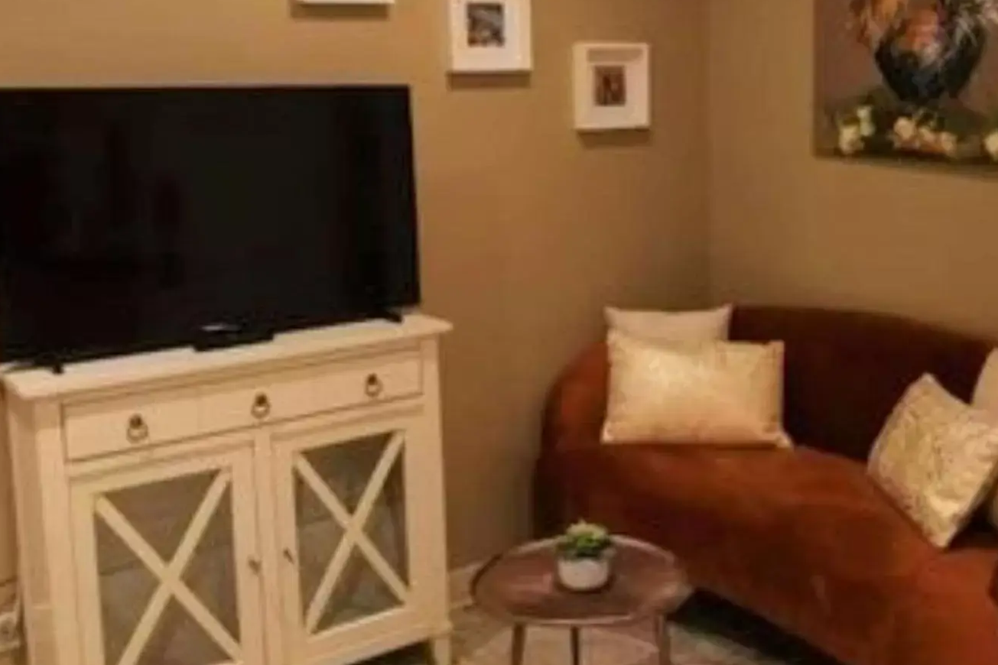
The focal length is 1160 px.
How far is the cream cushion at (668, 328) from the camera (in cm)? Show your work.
Endpoints: (606, 327), (730, 325)
True size ≈ 38.5 cm
Size in the image = √((730 − 606)² + (327 − 325)²) = 124 px
Distance from the camera = focal length × true size ÷ size in the image = 1160 × 38.5 ÷ 124 = 360.2 cm
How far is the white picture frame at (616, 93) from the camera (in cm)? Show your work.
Endpoints: (611, 42), (611, 132)
True size ≈ 28.7 cm
Size in the image = 132 − 42 = 90 px
Distance from the camera = focal length × true size ÷ size in the image = 1160 × 28.7 ÷ 90 = 369.9 cm
